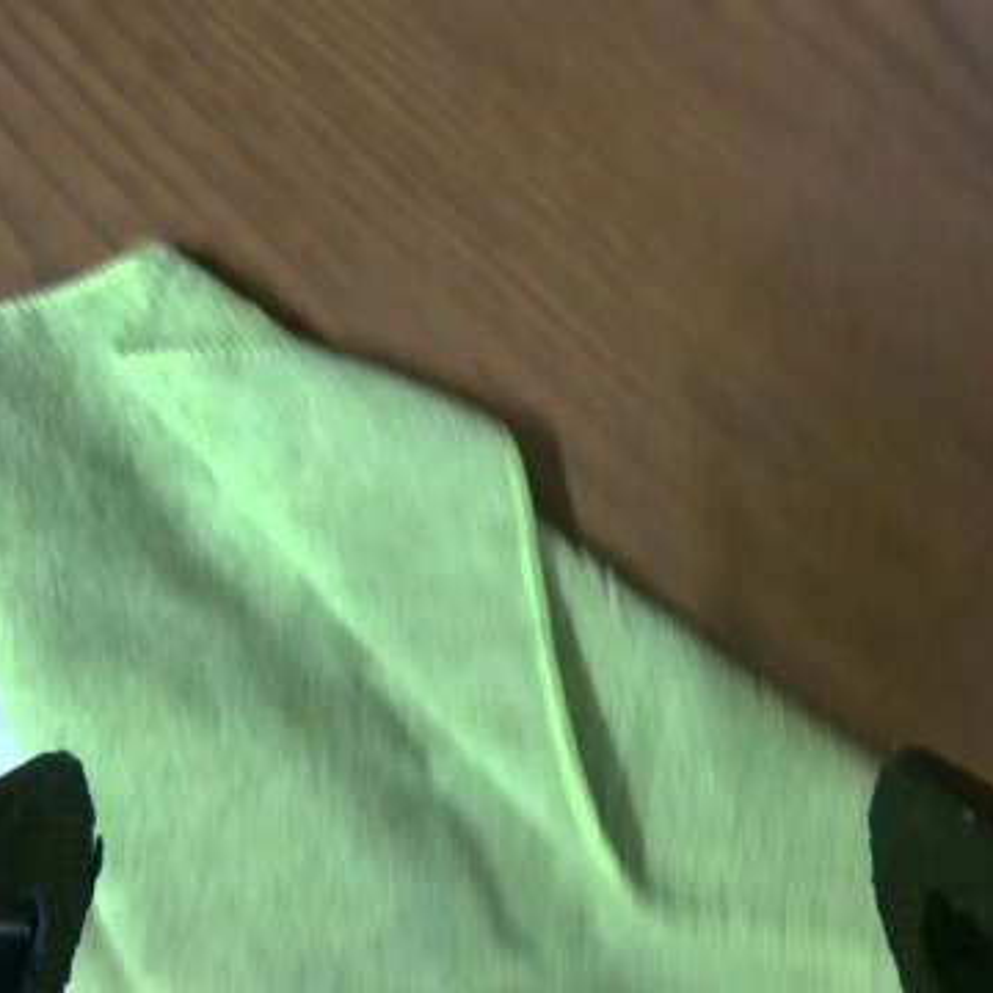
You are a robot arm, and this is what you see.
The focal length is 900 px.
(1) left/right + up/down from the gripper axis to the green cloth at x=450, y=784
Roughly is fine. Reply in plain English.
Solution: Shift 1cm left and 10cm down.
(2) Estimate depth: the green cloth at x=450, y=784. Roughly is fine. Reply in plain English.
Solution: About 24cm.
